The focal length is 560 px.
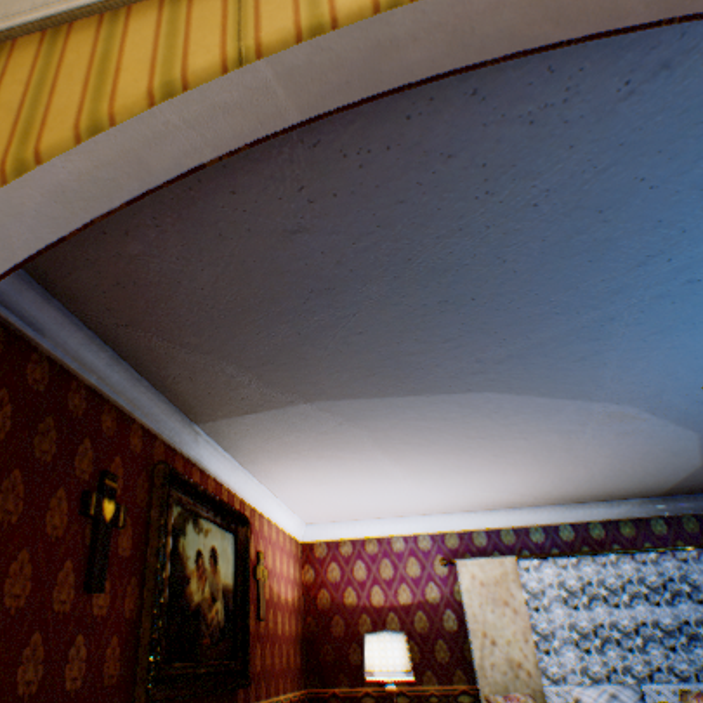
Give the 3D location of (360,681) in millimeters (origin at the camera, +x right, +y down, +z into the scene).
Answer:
(39, 4094, 7342)

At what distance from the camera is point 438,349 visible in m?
3.55

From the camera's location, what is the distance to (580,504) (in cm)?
785

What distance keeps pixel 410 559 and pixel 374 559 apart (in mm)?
487

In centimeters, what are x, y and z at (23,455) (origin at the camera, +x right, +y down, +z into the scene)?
(-155, 49, 245)

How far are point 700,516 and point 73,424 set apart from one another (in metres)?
7.71

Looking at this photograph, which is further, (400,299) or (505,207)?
(400,299)

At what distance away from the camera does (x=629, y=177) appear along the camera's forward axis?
92.4 inches

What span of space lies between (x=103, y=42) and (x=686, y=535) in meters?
8.49

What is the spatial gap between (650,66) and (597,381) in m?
2.68

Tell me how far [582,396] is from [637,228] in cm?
205

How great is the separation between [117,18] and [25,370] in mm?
1884

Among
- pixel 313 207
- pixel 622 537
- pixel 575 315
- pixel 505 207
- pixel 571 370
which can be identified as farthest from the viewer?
pixel 622 537

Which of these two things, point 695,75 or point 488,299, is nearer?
point 695,75

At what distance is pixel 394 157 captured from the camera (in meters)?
2.08

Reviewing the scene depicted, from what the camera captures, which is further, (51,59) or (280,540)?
(280,540)

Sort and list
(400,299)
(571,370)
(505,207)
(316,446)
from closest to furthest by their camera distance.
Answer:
(505,207) < (400,299) < (571,370) < (316,446)

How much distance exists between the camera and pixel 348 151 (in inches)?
79.9

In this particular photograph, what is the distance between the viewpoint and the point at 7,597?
2.26 metres

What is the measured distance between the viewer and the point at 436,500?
7.28 m

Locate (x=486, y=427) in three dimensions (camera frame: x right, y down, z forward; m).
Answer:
(1.09, 0.62, 4.94)

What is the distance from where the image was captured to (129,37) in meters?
1.18

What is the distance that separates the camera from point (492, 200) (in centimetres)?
237
